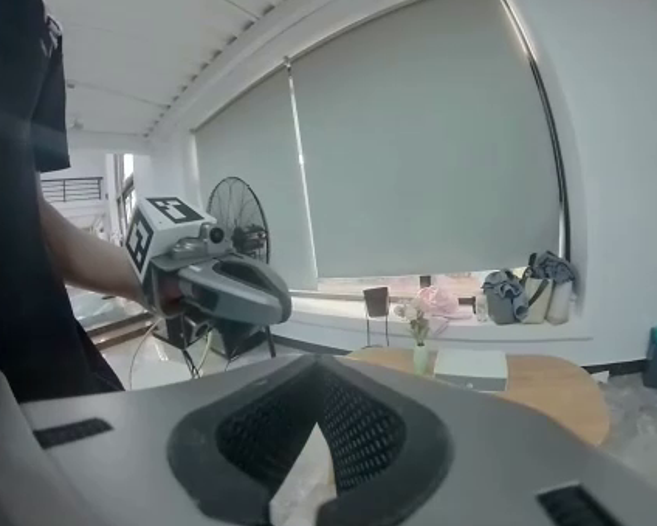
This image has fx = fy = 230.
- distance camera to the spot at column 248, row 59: 1.62 m.
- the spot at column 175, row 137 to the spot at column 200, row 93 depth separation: 0.53 m.
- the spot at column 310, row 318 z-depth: 1.87 m.
